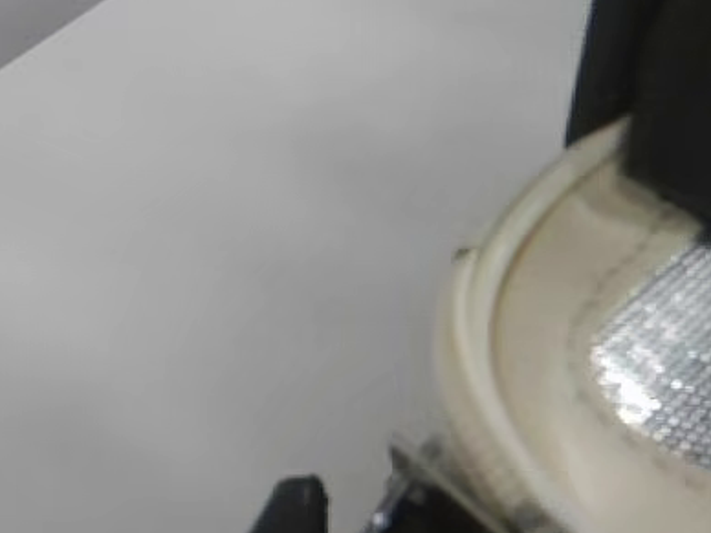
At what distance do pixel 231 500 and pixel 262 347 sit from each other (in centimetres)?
4.3

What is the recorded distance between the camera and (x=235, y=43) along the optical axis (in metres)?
0.309

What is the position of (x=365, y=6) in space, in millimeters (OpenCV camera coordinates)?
(3, -92, 322)

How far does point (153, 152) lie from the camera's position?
10.93 inches

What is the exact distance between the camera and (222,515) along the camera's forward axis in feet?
0.690

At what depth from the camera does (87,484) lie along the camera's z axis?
21.4 cm

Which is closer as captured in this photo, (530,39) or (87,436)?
(87,436)

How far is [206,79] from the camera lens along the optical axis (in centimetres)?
29.7

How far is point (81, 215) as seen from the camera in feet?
0.861

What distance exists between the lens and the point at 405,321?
0.245 meters

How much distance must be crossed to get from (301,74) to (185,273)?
0.087 m

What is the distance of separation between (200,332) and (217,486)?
45mm

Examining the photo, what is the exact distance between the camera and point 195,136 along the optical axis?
0.283 m

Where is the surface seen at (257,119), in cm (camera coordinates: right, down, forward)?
(-3.1, -4.7, 28.8)

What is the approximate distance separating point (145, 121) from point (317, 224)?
68mm

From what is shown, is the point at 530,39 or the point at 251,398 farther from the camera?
the point at 530,39

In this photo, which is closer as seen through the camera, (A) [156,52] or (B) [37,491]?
(B) [37,491]

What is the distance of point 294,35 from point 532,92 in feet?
0.272

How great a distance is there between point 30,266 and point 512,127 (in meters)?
0.153

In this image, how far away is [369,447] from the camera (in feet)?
0.728

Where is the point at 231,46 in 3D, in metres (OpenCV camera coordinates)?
(-0.042, -0.074, 0.307)
